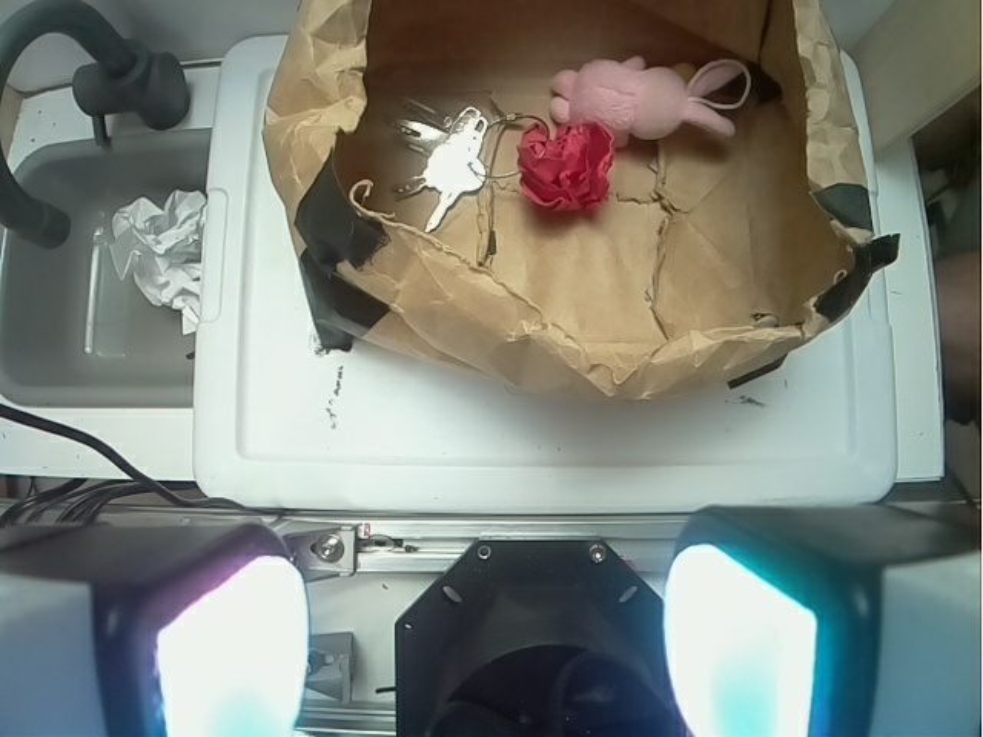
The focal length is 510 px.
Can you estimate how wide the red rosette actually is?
About 0.048 metres across.
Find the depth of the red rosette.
Maybe 0.264 metres.
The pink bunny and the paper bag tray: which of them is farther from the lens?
The pink bunny, by depth.
